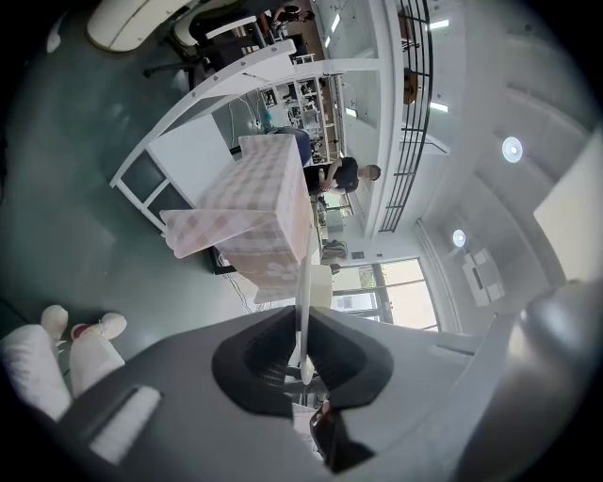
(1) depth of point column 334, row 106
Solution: Depth: 254.6 centimeters.
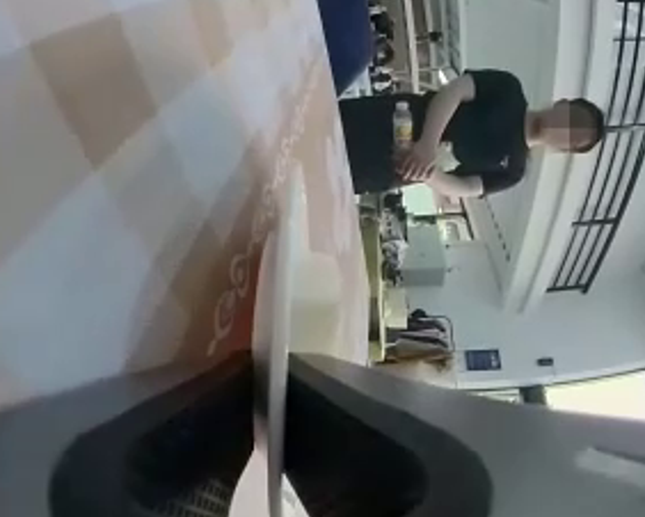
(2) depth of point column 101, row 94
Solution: Depth: 6.2 centimeters.
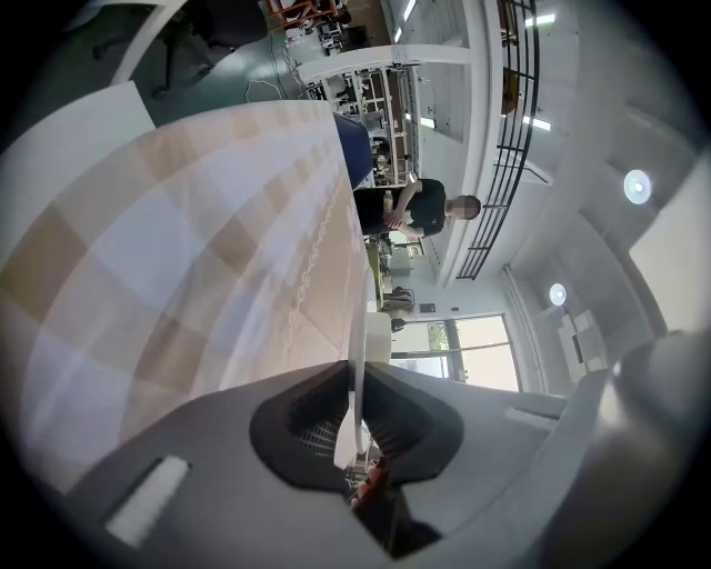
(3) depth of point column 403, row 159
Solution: Depth: 243.3 centimeters.
